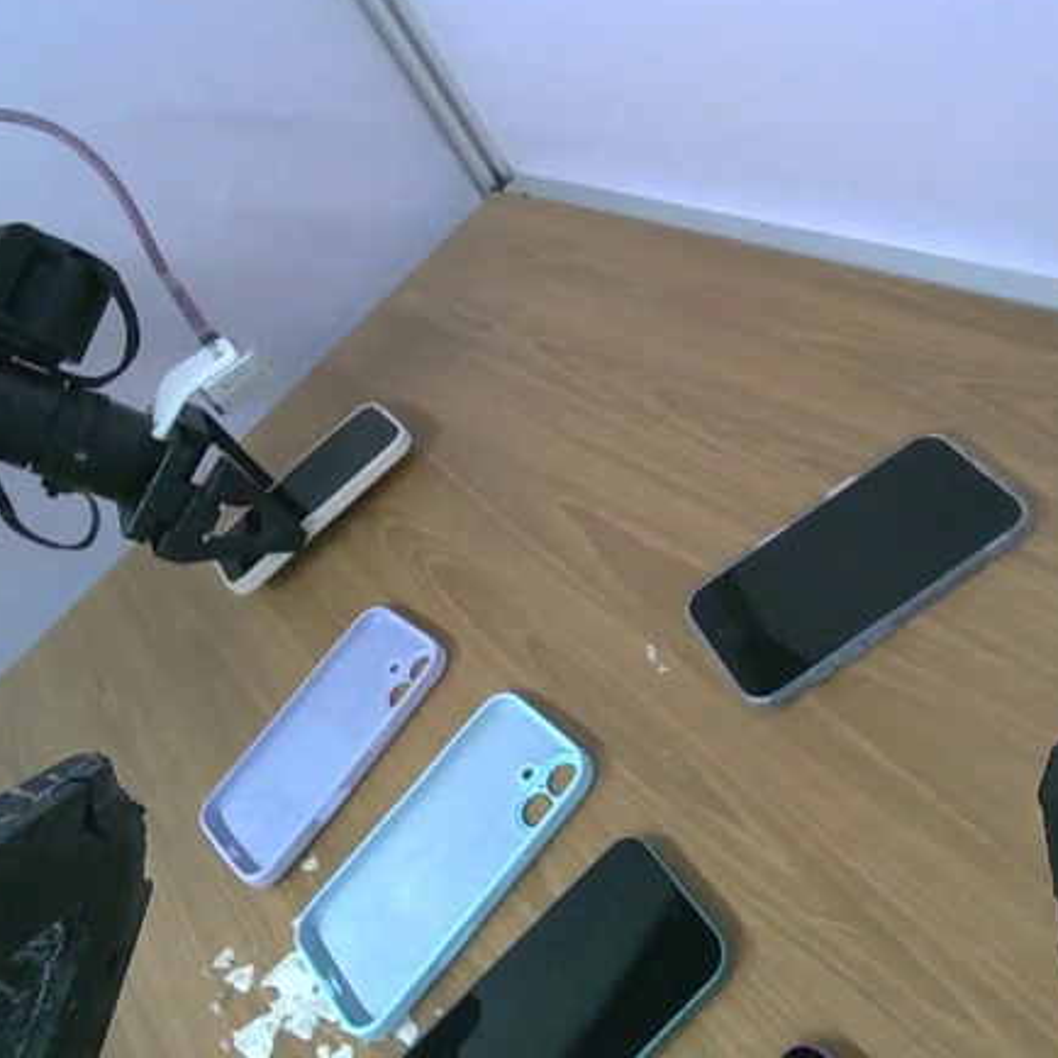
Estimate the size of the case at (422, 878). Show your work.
True size: about 15.1 cm
Edges: (330, 994), (548, 723)
Apparent size = sqrt((548 - 330)^2 + (994 - 723)^2) = 348 px
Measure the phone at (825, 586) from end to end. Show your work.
True size: about 14.9 cm
Edges: (721, 661), (991, 468)
Apparent size = sqrt((991 - 721)^2 + (661 - 468)^2) = 332 px
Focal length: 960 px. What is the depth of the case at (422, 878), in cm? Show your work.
Depth = focal length * true size / apparent size = 960 * 15.1 / 348 = 41.7 cm
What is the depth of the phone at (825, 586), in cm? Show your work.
Depth = focal length * true size / apparent size = 960 * 14.9 / 332 = 43.1 cm
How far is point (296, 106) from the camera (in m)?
0.77
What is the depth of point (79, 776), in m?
0.08
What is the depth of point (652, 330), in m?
0.62
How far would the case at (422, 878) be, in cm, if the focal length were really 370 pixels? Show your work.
Depth = focal length * true size / apparent size = 370 * 15.1 / 348 = 16.1 cm
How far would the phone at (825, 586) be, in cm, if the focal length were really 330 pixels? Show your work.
Depth = focal length * true size / apparent size = 330 * 14.9 / 332 = 14.8 cm
